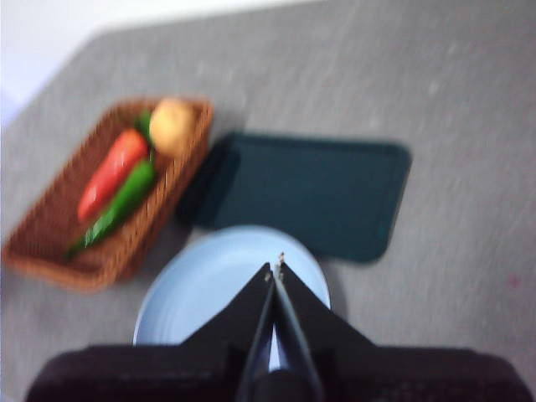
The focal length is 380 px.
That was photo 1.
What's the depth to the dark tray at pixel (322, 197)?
Around 43 cm

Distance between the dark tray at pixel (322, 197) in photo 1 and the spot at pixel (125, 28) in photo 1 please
Around 74 cm

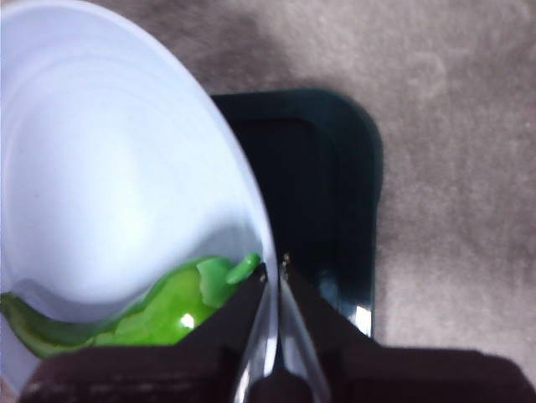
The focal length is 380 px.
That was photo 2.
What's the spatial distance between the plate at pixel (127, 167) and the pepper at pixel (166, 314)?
Around 6 cm

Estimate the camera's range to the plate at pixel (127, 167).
Around 16 cm

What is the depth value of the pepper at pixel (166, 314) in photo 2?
Around 14 cm

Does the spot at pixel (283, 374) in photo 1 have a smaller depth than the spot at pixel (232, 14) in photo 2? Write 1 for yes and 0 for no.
1

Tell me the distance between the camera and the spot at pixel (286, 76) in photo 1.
Around 59 cm

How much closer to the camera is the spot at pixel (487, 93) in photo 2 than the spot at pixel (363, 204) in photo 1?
30 cm

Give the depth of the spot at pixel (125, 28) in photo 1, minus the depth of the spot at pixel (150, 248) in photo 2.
74 cm

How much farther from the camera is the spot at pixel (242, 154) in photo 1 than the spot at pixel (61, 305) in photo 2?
33 cm

